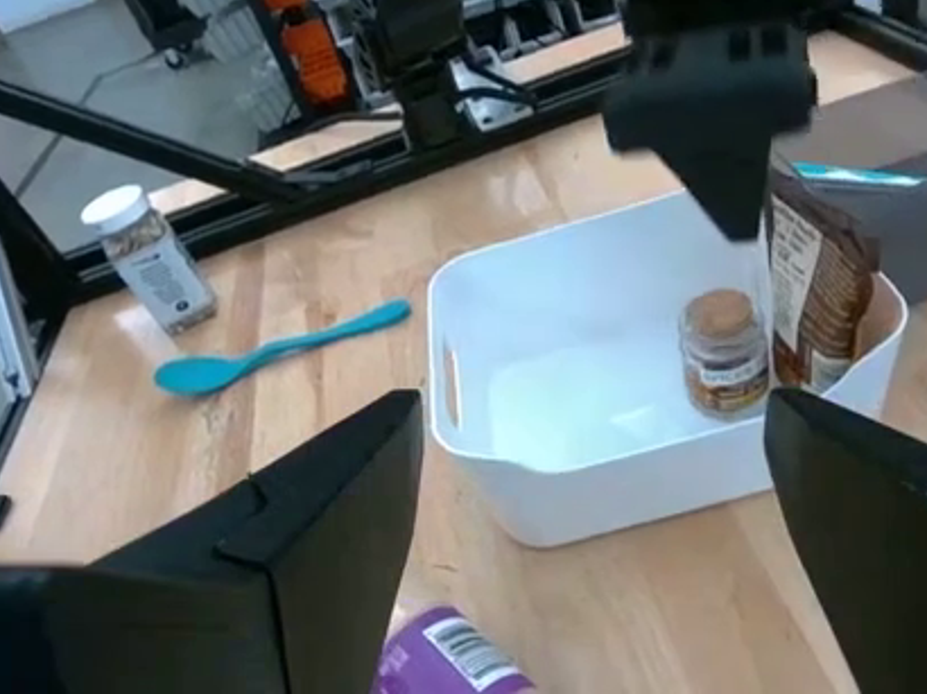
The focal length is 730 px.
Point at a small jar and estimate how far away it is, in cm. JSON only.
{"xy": [722, 331], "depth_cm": 32.9}
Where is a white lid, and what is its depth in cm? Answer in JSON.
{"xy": [114, 211], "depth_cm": 49.9}
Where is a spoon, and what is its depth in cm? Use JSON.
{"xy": [188, 376], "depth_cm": 48.9}
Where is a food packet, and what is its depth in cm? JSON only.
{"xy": [821, 252], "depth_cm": 28.3}
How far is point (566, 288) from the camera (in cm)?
40.6
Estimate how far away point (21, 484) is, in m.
0.47
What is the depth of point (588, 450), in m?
0.37
